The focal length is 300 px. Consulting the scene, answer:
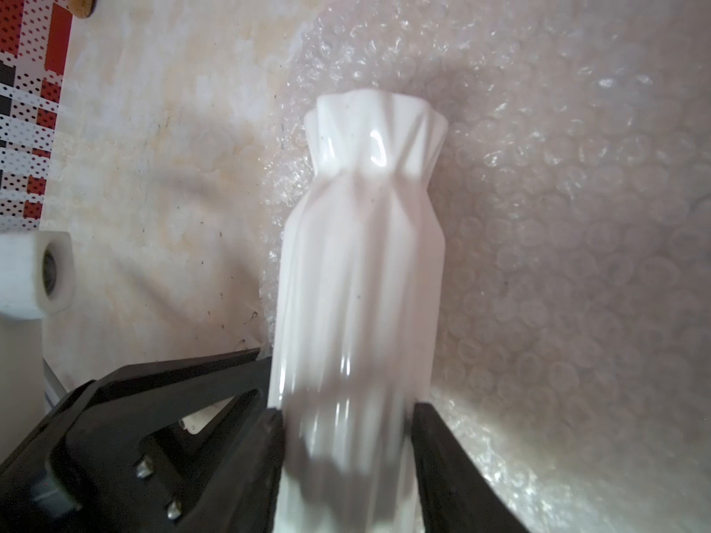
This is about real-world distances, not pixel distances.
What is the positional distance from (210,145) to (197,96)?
4.0 centimetres

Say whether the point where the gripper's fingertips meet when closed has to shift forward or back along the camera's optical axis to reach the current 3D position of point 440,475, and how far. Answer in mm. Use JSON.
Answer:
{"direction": "back", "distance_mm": 23}

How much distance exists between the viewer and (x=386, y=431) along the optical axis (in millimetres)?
90

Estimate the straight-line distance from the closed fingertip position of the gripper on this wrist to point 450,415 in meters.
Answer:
0.059

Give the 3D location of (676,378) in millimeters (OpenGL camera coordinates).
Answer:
(105, -34, -103)

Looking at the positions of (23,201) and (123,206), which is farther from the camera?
(23,201)

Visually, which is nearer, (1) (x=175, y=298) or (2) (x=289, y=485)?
(2) (x=289, y=485)

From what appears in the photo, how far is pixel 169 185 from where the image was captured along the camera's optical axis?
222 mm

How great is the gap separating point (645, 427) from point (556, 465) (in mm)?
31

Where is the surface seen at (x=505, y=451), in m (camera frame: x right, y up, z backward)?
(0.060, -0.069, -0.123)

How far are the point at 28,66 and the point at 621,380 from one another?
57.9 centimetres

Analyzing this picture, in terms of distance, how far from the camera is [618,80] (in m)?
0.109

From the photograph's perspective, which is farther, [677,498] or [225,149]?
[225,149]

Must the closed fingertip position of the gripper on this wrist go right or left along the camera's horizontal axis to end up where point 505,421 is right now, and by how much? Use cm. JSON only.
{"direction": "right", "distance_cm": 6.3}

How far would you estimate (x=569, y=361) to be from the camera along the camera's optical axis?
0.115 meters

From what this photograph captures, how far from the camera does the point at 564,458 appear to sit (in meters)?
0.115

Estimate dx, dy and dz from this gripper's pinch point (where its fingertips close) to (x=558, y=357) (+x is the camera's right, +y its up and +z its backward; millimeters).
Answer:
(79, 18, -20)

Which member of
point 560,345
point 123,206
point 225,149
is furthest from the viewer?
point 123,206

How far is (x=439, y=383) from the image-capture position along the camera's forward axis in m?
0.135

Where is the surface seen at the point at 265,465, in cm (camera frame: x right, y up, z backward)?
(-2.3, -4.7, -7.5)

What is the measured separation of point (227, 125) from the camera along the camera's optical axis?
195 millimetres

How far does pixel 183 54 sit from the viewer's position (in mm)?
219

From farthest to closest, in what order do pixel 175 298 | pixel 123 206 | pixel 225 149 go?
pixel 123 206
pixel 175 298
pixel 225 149

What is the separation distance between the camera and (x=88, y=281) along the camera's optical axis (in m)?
0.279

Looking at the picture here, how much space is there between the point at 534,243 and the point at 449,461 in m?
0.084

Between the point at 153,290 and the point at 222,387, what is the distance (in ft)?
0.471
